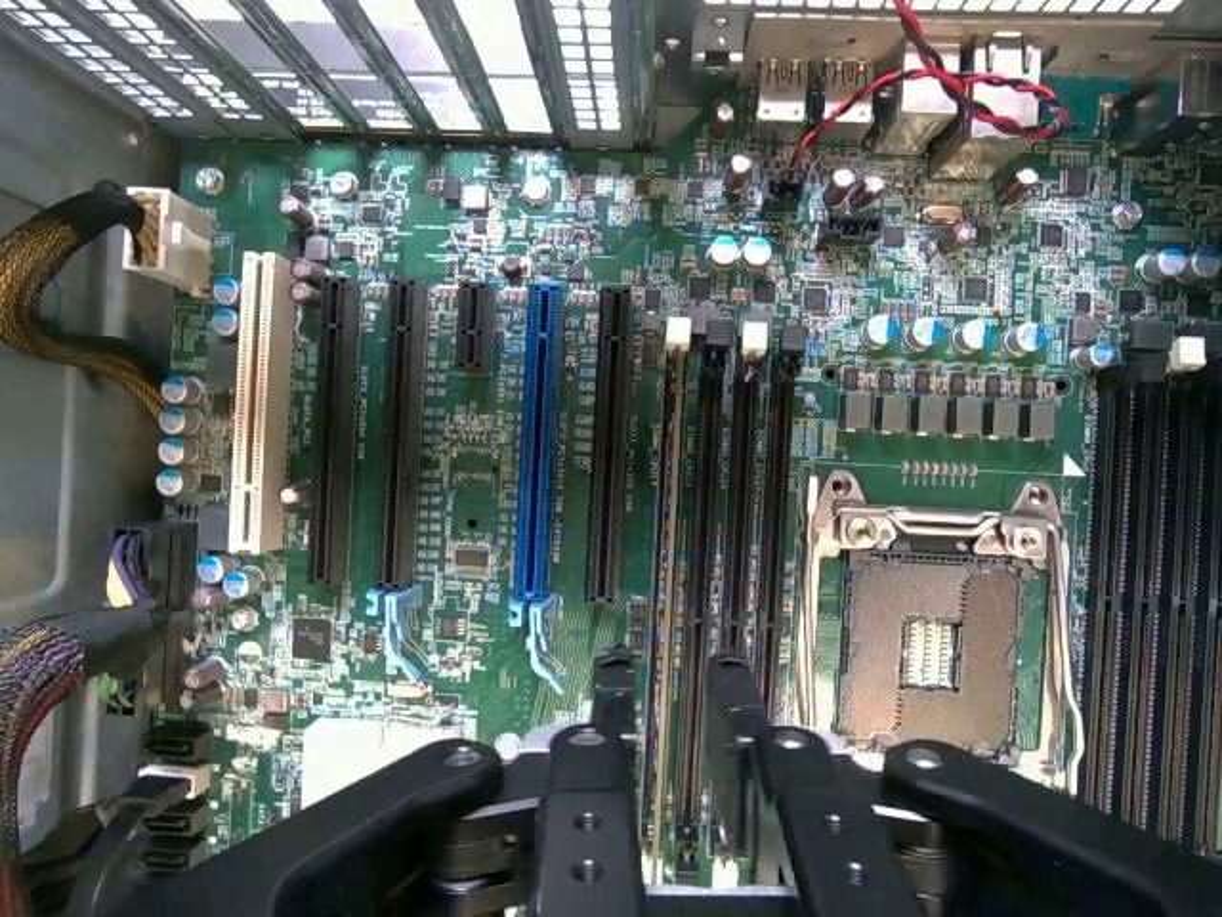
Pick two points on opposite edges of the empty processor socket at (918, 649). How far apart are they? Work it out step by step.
Real size ≈ 4.7 cm
Edges: (847, 645), (1013, 655)
Size in pixels = √((1013 − 847)² + (655 − 645)²) = 166 px
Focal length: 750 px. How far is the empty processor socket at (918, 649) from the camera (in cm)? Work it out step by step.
Distance = focal length × real size ÷ size in pixels = 750 × 4.7 ÷ 166 = 21.2 cm
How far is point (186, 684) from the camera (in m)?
0.217
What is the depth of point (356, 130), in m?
0.218
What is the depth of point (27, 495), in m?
0.187
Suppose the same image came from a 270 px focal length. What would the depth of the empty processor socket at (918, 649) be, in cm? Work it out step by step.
Distance = focal length × real size ÷ size in pixels = 270 × 4.7 ÷ 166 = 7.6 cm
